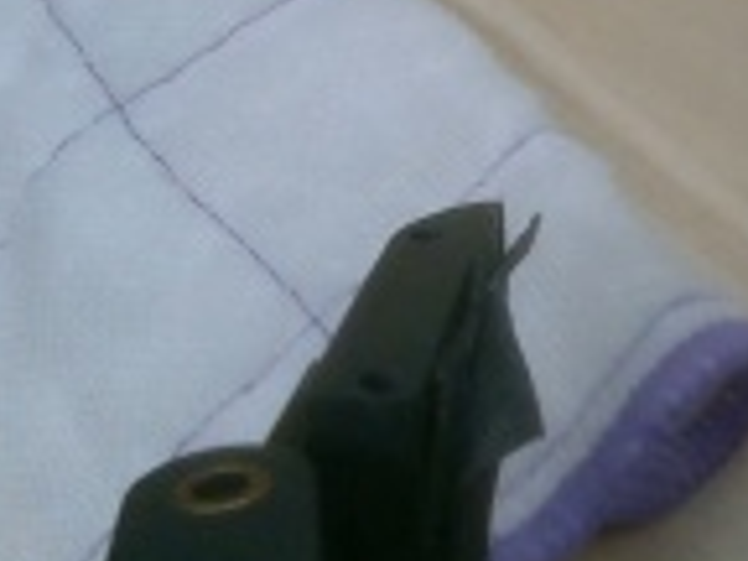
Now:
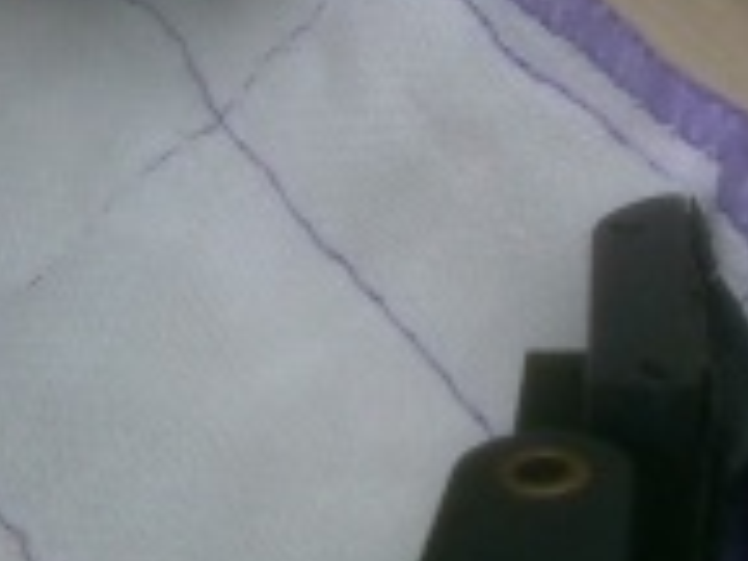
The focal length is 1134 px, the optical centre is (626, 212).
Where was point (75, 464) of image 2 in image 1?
[7, 13]
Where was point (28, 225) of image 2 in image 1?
out of view
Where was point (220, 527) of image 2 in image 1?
[119, 30]
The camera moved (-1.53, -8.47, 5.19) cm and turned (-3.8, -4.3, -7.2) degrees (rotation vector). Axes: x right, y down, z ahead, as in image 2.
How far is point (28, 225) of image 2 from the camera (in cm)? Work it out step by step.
Same point in image 1: out of view, so can't triangulate
Estimated depth ≈ 13.6 cm
